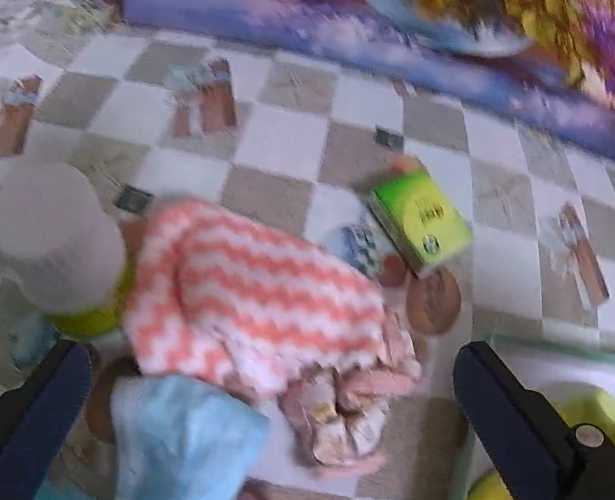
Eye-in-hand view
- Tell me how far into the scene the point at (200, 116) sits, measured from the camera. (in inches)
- about 12.6 in
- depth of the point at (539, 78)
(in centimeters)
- about 34.8 cm
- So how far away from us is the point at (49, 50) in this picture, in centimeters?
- about 32.2 cm
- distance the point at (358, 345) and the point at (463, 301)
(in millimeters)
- about 99 mm
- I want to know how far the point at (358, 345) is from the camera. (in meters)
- about 0.218 m
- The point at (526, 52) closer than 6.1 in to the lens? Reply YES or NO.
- NO
